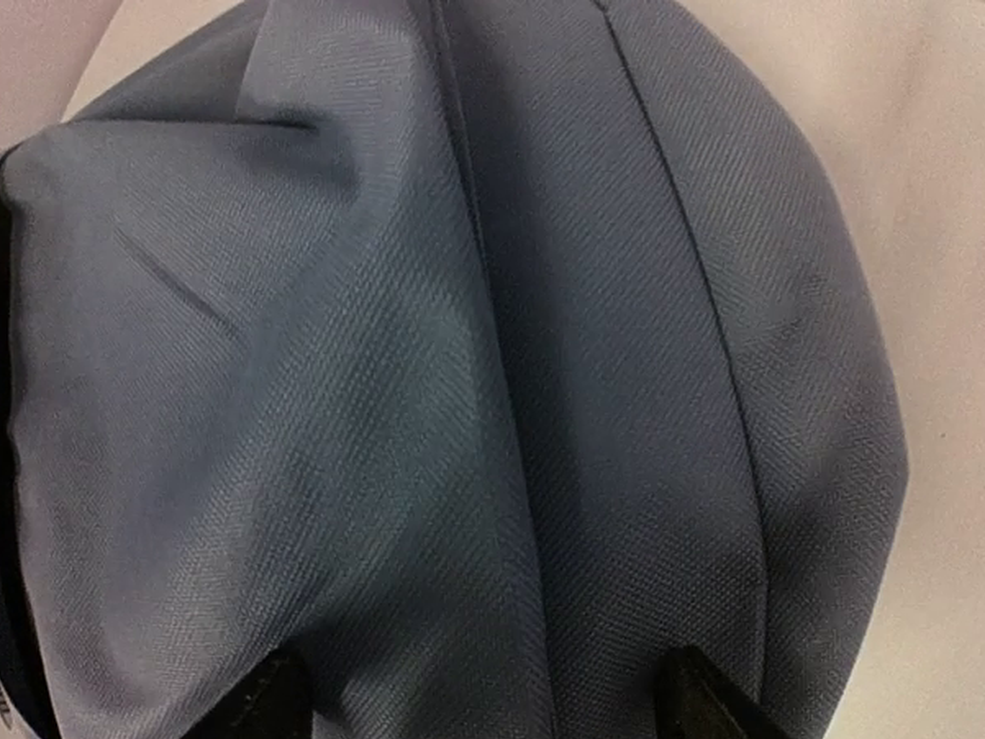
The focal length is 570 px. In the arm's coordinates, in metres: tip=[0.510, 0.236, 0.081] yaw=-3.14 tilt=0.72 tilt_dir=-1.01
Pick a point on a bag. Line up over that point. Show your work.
Bag: at (431, 361)
Where the gripper would land: (500, 676)
Error right in the image ≈ -0.012 m
Error up in the image ≈ 0.058 m
Image right, in the arm's axes = (cos(yaw), sin(yaw)) = (cos(-3.14), sin(-3.14)) = (-1.000, -0.002)
Image up, in the arm's axes = (-sin(yaw), cos(yaw)) = (0.002, -1.000)
Move = error right × image right + error up × image up = -0.012 × (-1.000, -0.002) + 0.058 × (0.002, -1.000) = (0.012, -0.058) m
Goal = tip + move = (0.510, 0.236) + (0.012, -0.058) = (0.522, 0.178) m
Distance to move = √(0.012² + (-0.058)²) = 0.059 m
Already lined up (within 0.02 m)? 0.059 ≥ 0.02, so no
